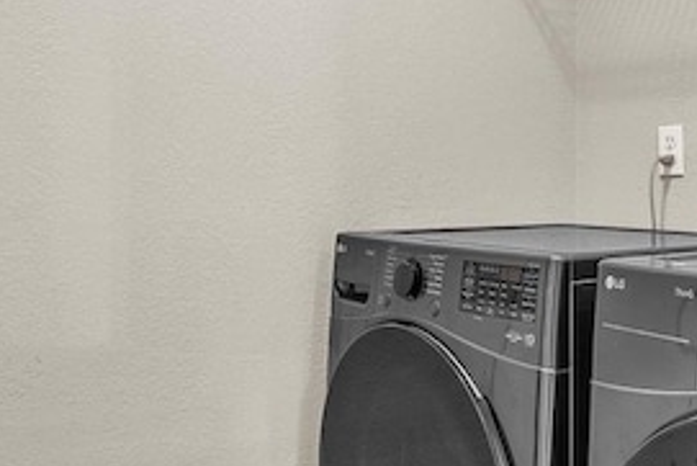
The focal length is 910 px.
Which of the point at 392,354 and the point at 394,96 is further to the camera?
the point at 394,96

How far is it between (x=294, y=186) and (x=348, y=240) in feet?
0.57

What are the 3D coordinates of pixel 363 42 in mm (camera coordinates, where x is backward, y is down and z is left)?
(-2019, -408, -28)

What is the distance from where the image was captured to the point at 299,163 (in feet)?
6.29

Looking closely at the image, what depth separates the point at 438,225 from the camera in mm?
2130

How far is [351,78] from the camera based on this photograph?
2.00 metres

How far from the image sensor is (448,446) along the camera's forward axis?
5.02ft

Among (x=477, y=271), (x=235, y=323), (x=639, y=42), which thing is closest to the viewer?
(x=477, y=271)

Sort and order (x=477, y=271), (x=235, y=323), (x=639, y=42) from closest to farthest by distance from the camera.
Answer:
(x=477, y=271)
(x=235, y=323)
(x=639, y=42)

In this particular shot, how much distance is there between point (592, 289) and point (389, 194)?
28.5 inches

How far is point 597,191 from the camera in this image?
2.31m

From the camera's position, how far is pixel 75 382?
1.64m

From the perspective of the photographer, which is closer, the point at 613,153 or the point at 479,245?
the point at 479,245

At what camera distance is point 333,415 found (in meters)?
1.80

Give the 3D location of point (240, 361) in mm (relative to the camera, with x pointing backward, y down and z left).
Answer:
(-1838, 264, 223)

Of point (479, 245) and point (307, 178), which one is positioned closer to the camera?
point (479, 245)

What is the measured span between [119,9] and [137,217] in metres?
0.39

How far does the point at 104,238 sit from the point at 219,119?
336 mm

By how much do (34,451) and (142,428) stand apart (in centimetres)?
21

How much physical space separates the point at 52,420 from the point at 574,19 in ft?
5.27

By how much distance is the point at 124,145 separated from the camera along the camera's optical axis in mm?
1699

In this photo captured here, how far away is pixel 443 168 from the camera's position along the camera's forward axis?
214 cm

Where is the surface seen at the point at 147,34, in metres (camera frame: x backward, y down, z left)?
(-1.73, -0.37, 0.38)
